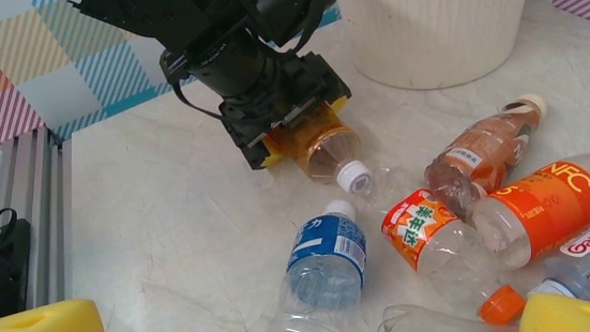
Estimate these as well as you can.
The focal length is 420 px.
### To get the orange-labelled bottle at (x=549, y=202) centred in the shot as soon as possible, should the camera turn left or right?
Right.

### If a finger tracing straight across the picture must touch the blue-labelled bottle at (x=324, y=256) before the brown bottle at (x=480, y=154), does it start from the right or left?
Left.

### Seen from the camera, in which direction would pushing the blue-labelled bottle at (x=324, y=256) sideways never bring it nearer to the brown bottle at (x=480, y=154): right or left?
Left.

